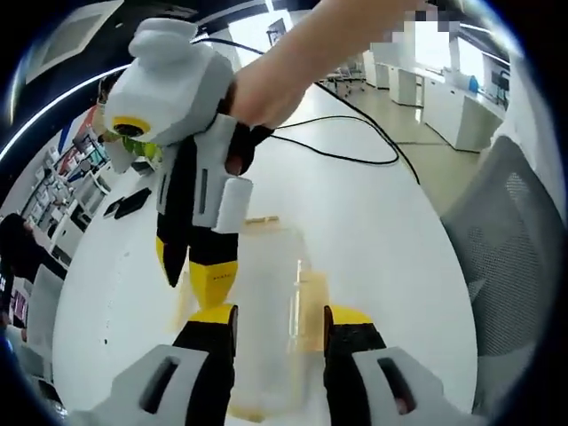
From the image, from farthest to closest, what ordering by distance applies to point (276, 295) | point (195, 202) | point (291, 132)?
point (291, 132)
point (276, 295)
point (195, 202)

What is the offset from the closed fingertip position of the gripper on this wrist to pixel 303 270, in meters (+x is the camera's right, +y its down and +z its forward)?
(0.028, 0.008, 0.090)

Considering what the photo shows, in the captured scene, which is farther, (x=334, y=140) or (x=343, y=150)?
(x=334, y=140)

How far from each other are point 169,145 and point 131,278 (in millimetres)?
299

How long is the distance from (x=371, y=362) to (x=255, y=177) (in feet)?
1.15

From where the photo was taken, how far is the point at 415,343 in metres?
0.12

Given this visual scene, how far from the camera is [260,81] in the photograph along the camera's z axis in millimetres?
96

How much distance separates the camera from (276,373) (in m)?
0.14

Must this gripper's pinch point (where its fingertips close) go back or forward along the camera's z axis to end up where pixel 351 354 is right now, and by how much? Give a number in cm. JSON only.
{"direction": "back", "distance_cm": 6.8}

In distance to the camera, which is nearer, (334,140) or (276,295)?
(276,295)

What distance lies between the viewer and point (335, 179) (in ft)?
1.00

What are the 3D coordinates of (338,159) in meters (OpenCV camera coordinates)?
(0.112, -0.119, 0.341)

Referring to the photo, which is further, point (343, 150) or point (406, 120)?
point (406, 120)

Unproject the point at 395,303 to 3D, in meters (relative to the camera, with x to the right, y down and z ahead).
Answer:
(0.124, 0.090, 0.161)

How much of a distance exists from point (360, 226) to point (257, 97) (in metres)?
0.20

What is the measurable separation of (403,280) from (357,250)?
0.07 m

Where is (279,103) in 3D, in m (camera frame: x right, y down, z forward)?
(-0.001, -0.083, 0.115)

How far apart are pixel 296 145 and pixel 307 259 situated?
0.943 feet

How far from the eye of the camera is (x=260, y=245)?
0.25 meters

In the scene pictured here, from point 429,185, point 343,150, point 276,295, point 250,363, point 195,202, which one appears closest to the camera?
point 195,202

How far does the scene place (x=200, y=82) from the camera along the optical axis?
71 millimetres

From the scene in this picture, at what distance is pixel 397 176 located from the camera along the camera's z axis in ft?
0.91

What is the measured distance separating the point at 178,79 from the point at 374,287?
242 millimetres

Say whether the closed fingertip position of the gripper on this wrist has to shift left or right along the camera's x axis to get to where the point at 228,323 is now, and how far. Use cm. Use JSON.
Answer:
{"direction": "left", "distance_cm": 2.5}

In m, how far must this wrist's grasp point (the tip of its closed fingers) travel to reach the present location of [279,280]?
0.09

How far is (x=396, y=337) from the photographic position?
137 millimetres

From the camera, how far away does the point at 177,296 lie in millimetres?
225
